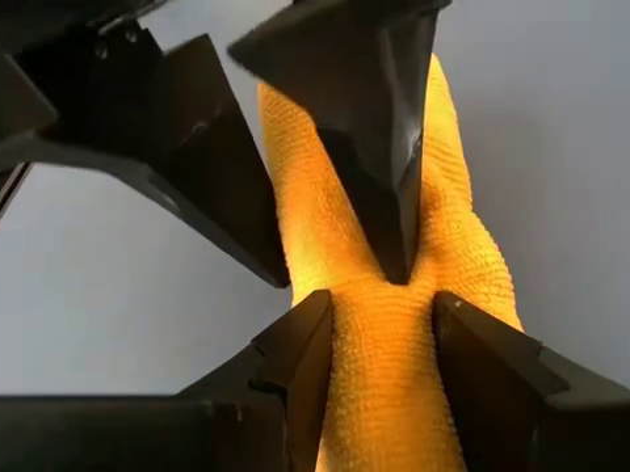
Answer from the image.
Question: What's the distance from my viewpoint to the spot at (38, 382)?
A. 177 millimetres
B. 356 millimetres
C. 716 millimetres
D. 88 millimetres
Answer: A.

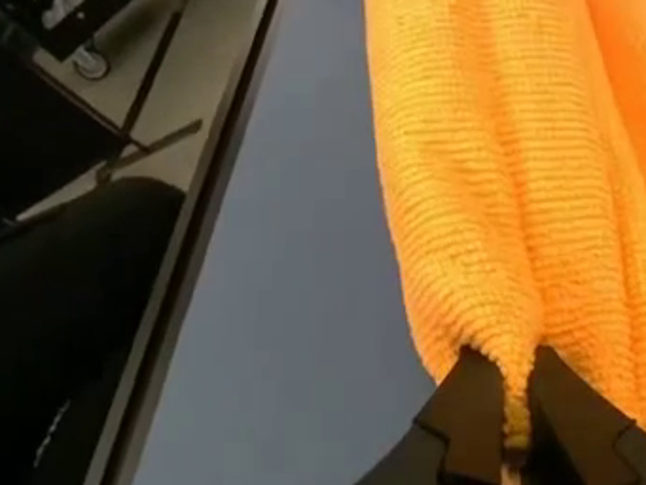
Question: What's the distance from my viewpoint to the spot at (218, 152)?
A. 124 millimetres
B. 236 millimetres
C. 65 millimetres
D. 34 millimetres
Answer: B.

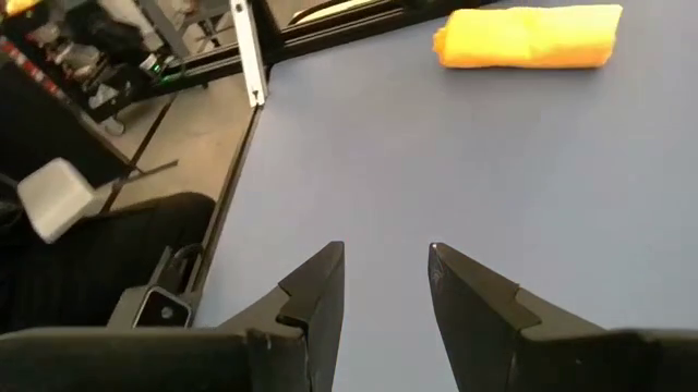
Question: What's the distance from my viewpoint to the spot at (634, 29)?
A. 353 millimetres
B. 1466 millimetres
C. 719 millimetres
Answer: A.

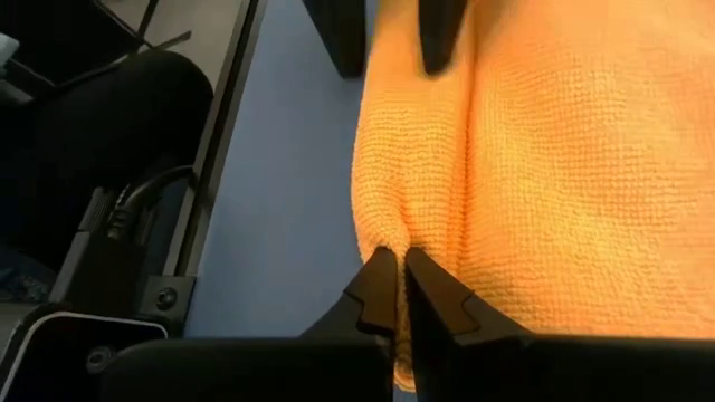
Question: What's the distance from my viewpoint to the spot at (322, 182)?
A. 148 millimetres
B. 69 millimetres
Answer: A.

